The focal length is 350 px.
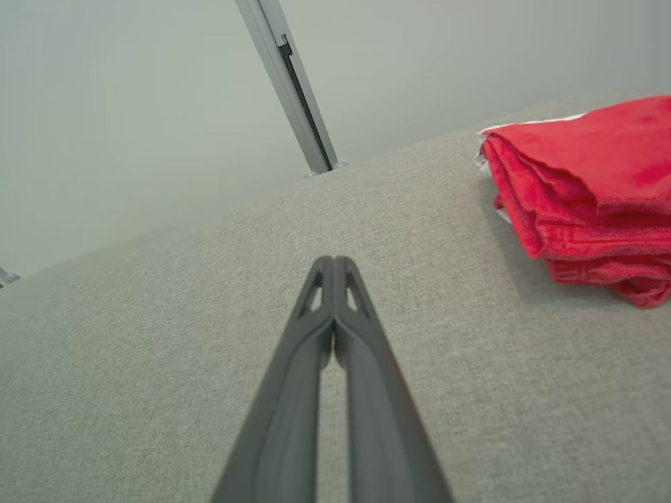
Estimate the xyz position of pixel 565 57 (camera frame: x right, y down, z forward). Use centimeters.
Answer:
(40.3, -34.0, 57.7)

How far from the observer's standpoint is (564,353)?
0.553ft

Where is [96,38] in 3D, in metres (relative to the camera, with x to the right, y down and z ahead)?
(-0.427, -0.380, 0.587)

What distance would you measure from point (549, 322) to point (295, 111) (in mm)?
605

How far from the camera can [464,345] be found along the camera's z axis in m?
0.188

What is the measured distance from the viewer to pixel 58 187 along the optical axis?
78.9cm

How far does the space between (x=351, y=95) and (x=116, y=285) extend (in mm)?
502

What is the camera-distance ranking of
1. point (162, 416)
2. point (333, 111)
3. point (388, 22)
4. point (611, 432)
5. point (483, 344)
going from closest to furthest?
point (611, 432)
point (483, 344)
point (162, 416)
point (388, 22)
point (333, 111)

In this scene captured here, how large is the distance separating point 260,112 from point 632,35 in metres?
0.668

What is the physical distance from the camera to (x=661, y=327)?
0.161m

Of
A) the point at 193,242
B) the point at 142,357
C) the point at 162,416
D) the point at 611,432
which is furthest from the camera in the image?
the point at 193,242

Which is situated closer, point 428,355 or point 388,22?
point 428,355

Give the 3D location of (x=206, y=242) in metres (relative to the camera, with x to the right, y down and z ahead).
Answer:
(-0.145, -0.011, 0.383)

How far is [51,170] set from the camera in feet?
2.496

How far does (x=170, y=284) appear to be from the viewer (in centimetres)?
33.5

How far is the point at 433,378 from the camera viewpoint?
0.593 feet

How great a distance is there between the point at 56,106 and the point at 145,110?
0.615 ft

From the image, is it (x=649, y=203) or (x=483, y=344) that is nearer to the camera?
(x=649, y=203)

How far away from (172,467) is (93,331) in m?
0.193

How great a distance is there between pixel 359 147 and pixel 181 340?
1.798 ft

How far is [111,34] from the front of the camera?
0.582 m

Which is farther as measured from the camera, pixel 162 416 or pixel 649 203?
pixel 162 416

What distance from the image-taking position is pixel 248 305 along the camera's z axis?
0.269 metres
